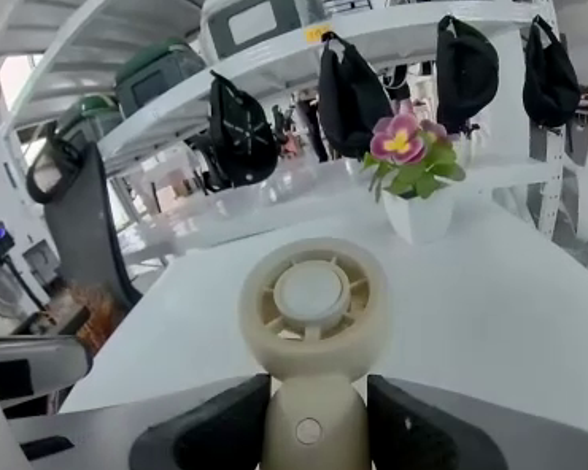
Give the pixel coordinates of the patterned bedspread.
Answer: Not in the image.
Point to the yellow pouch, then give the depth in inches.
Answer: Not in view.
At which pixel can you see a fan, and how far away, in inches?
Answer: <312, 388>, 3.1 inches
